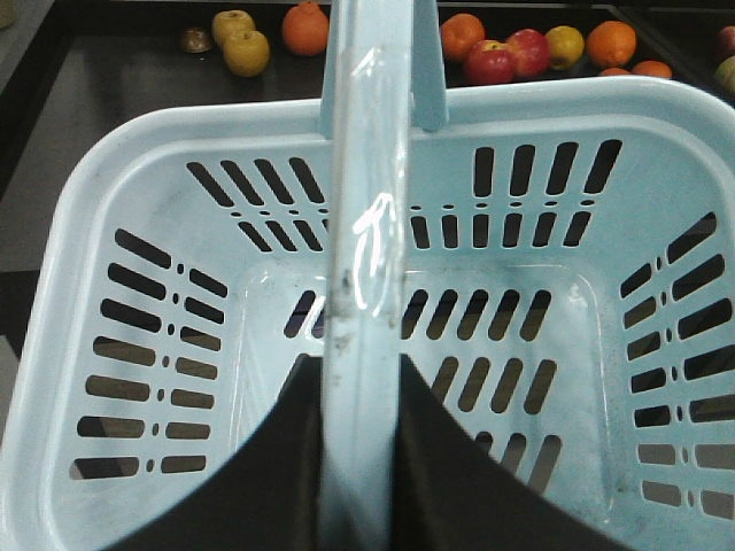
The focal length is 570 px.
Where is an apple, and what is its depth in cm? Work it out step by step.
Position in the image: (488, 63)
Endpoints: (464, 62), (512, 62)
Span in pixels = 512 - 464 = 48 px
Actual span ≈ 8.2 cm
Distance = focal length × actual span / span in pixels = 570 × 8.2 / 48 = 97.4 cm
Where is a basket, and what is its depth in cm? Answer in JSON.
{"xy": [565, 316], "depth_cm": 31.2}
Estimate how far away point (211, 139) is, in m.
0.24
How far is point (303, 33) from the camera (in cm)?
103.6
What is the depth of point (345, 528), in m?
0.09
